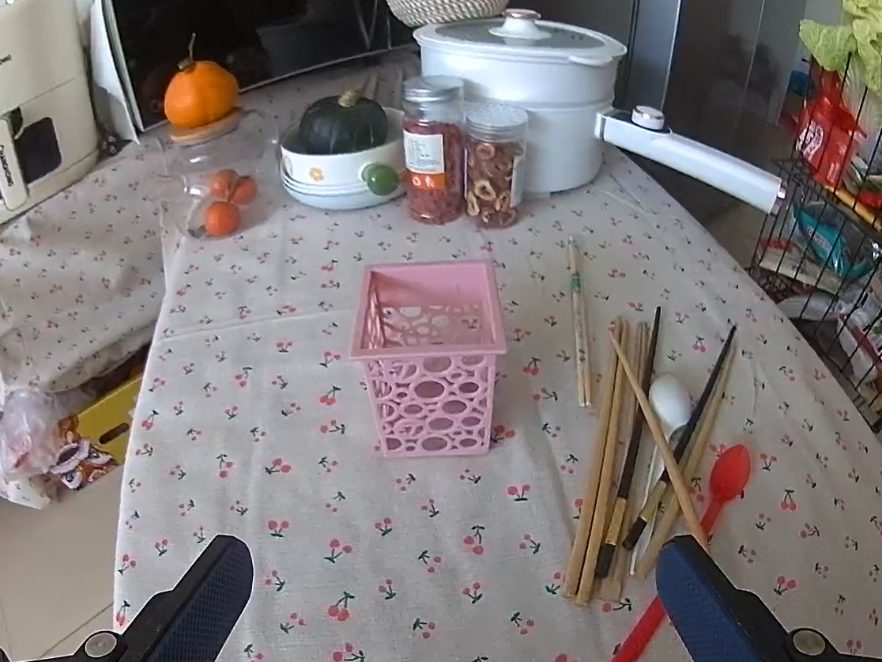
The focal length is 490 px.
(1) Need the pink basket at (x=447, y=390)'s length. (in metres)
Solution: About 0.119 metres
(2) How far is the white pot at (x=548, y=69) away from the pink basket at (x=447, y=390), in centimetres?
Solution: About 34.3 centimetres
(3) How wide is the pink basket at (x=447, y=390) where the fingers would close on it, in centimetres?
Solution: About 6.8 centimetres
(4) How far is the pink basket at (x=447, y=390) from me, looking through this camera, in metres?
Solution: About 0.263 metres
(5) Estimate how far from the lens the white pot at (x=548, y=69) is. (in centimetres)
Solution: About 37.8 centimetres
